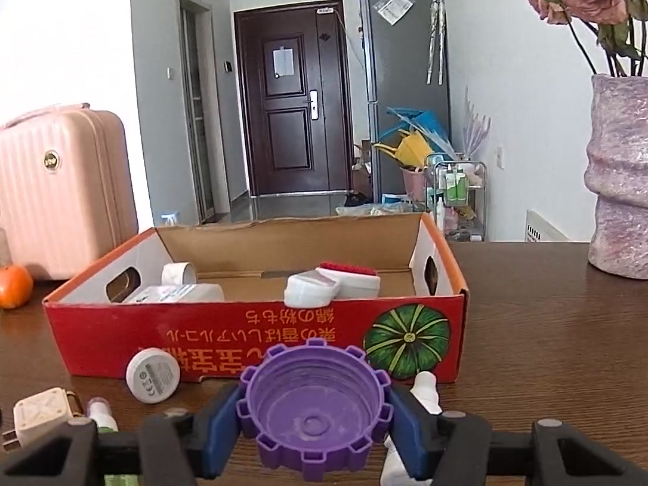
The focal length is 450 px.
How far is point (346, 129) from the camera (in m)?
4.542
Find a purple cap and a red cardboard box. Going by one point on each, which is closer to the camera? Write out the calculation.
Purple cap: at (315, 406), depth ≈ 14.0 cm
Red cardboard box: at (408, 331), depth ≈ 29.1 cm
Comparison: 14.0 < 29.1
Answer: purple cap
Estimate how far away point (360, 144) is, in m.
4.441
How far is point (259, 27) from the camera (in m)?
4.186
